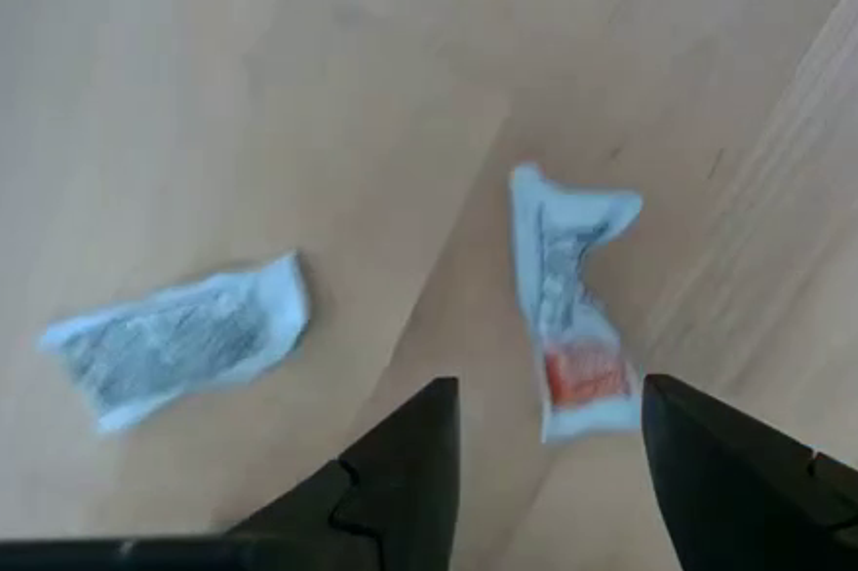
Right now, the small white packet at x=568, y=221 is 1.4 in from the gripper tips.
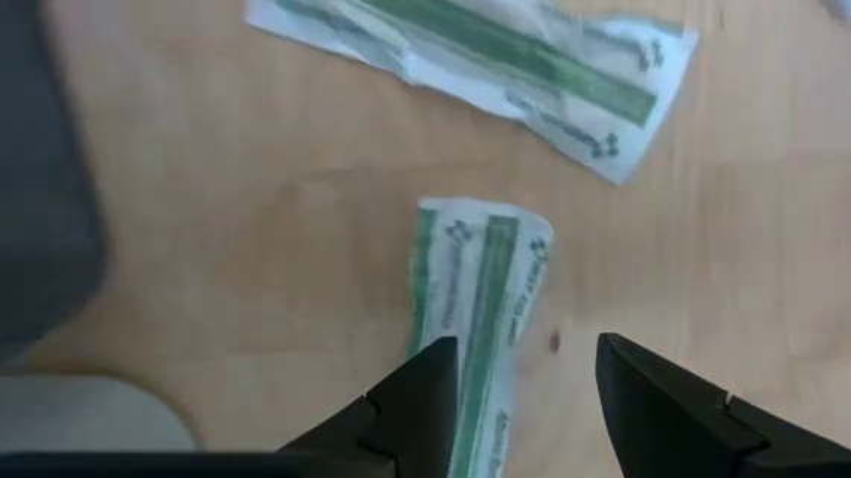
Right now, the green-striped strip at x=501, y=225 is 1.2 in from the gripper tips.
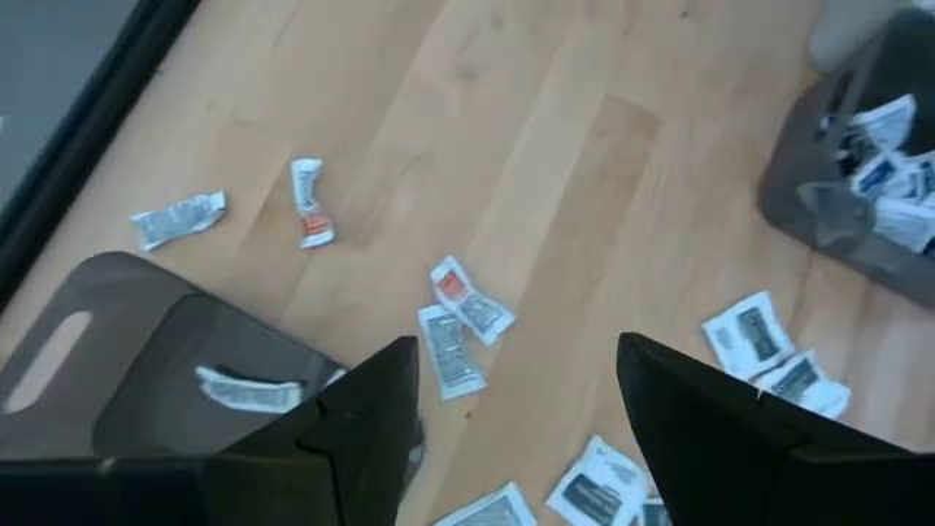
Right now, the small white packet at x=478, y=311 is 8.2 in from the gripper tips.
